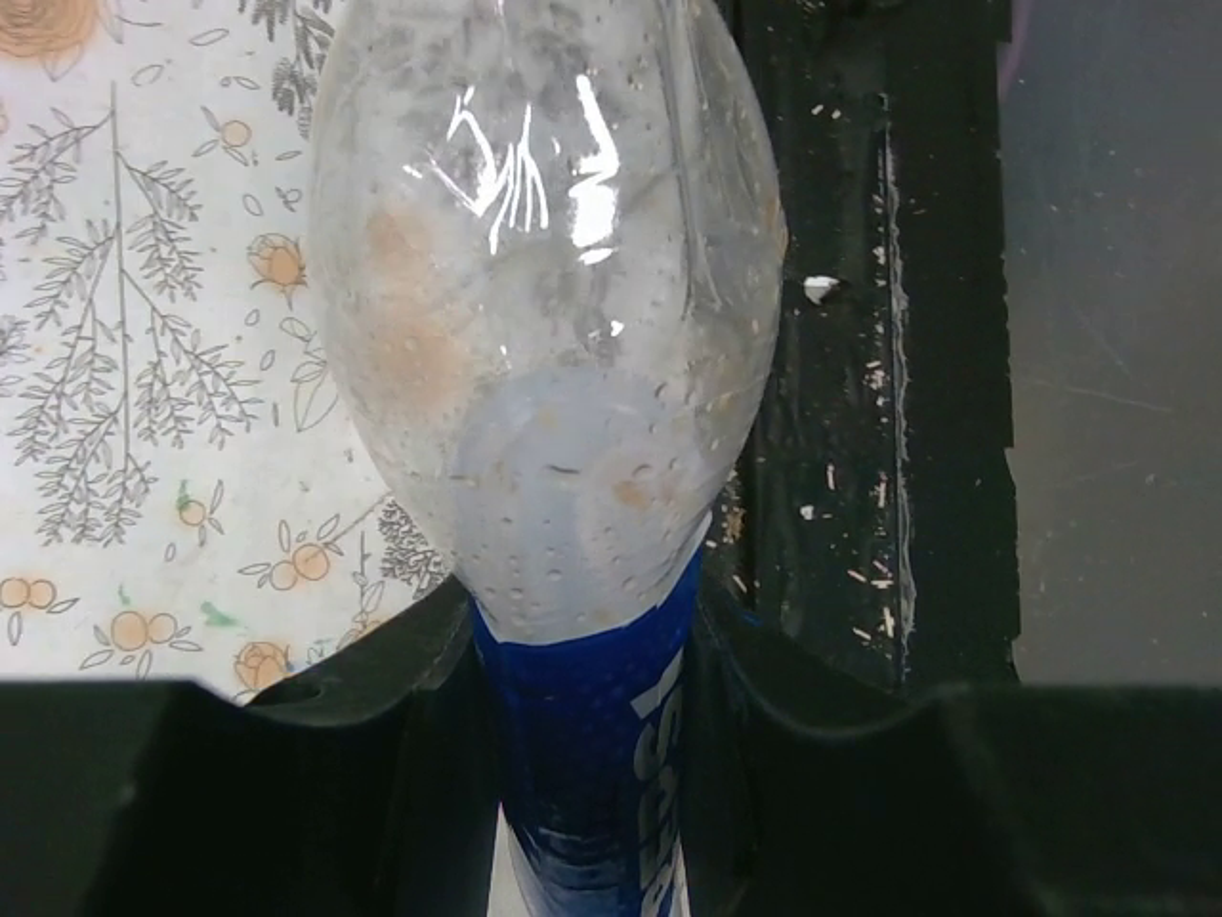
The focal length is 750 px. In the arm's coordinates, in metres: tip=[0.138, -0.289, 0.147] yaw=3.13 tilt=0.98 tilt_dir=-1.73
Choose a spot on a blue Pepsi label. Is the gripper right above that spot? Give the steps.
Blue Pepsi label: pixel (592, 705)
Going straight down, the gripper lands at: (521, 545)
Offset right in the image ≈ -0.011 m (measured in the arm's xy plane; from this camera angle, the point appears right of the landing spot)
Offset up in the image ≈ -0.016 m
Image right, in the arm's axes = (cos(yaw), sin(yaw)) = (cos(3.13), sin(3.13)) = (-1.000, 0.012)
Image up, in the arm's axes = (-sin(yaw), cos(yaw)) = (-0.012, -1.000)
Move = offset right × image right + offset up × image up = -0.011 × (-1.000, 0.012) + (-0.016) × (-0.012, -1.000) = (0.011, 0.016) m
Target = tip + move = (0.138, -0.289) + (0.011, 0.016) = (0.149, -0.273) m
Distance to move = √(0.011² + 0.016²) = 0.019 m
Lined up (within 0.02 m)? 0.019 < 0.02, so yes
